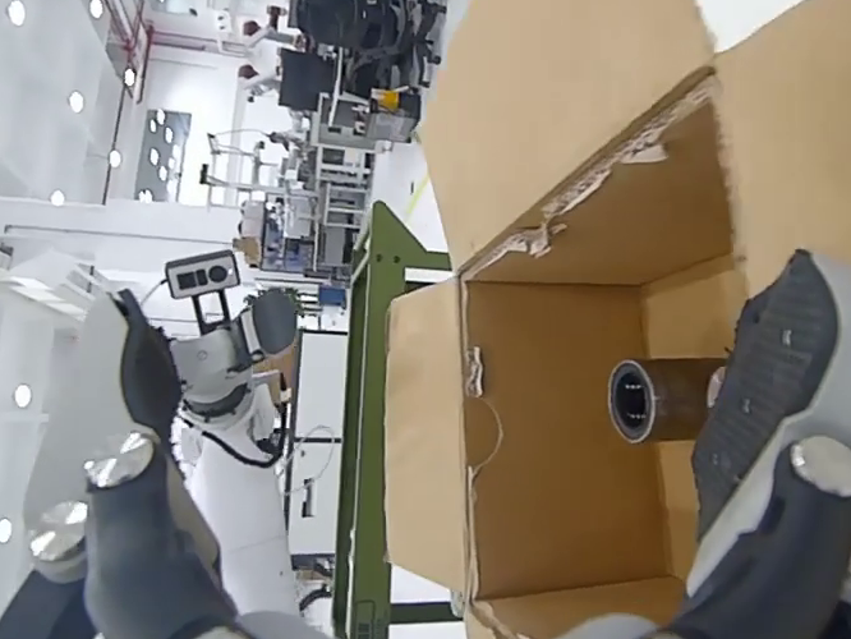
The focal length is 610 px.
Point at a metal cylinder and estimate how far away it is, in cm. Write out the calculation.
Location: (656, 399)
Edge pixels: (666, 360), (668, 440)
Apparent size = sqrt((668 - 666)**2 + (440 - 360)**2) = 80 px
Actual size ~ 4.8 cm
Depth = focal length * actual size / apparent size = 610 * 4.8 / 80 = 36.6 cm
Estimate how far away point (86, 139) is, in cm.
686.1
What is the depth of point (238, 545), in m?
0.633
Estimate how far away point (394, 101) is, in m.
4.252
